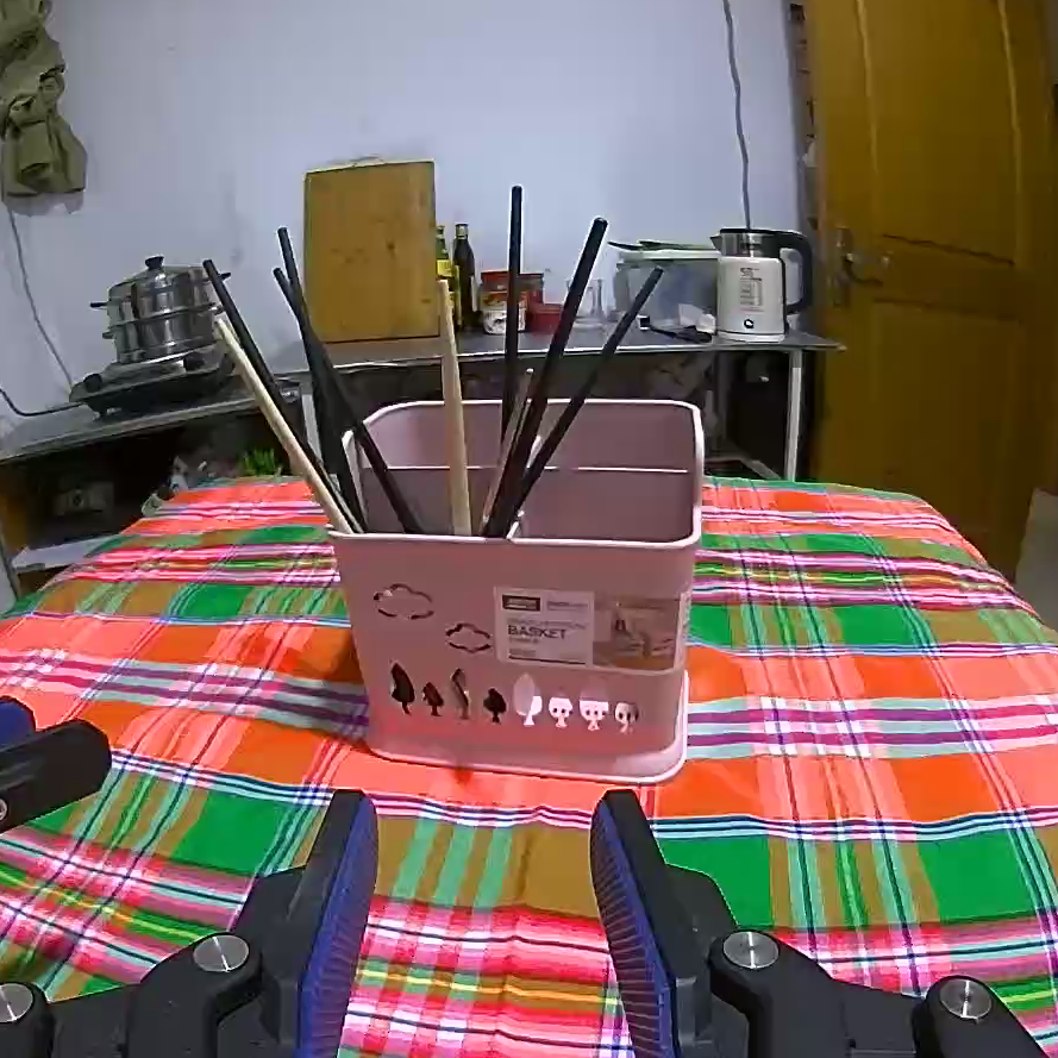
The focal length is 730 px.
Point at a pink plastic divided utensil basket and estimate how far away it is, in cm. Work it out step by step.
Position in the image: (539, 649)
Endpoints: (339, 569), (691, 595)
Size in the image = sqrt((691 - 339)**2 + (595 - 569)**2) = 353 px
Actual size ~ 13.9 cm
Distance from the camera = focal length * actual size / size in the image = 730 * 13.9 / 353 = 28.7 cm
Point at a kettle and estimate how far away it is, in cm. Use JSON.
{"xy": [757, 299], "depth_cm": 129.4}
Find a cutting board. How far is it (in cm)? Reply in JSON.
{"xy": [367, 213], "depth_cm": 151.5}
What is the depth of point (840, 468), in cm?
156.9
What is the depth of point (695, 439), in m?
0.283
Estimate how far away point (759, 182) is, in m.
1.562
